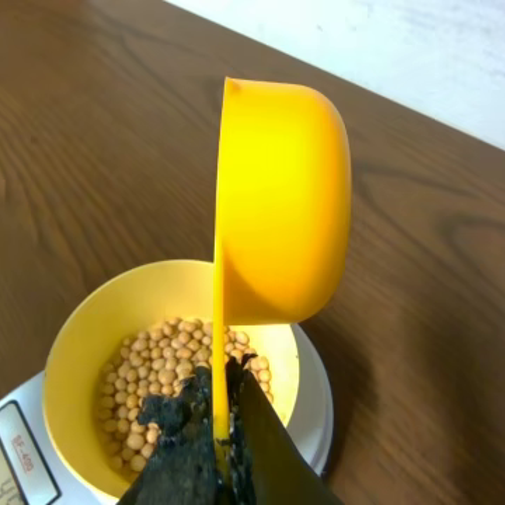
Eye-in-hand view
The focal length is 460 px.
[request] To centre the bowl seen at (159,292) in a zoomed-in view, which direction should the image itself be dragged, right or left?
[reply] right
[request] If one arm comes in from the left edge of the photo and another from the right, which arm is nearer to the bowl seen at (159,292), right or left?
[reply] left
